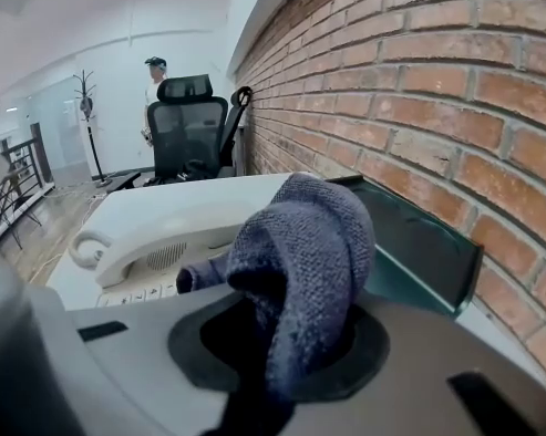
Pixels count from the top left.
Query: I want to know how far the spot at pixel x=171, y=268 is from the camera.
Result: 154 millimeters, roughly.
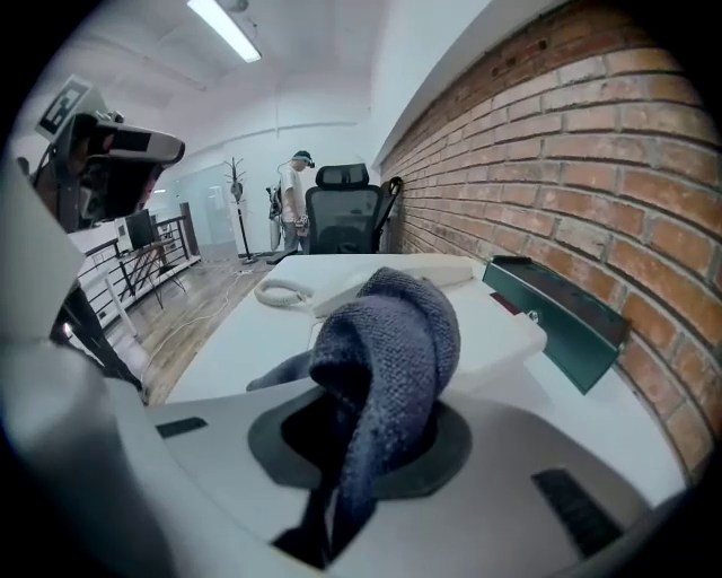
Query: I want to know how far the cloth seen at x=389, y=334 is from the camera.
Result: 64 millimeters, roughly.
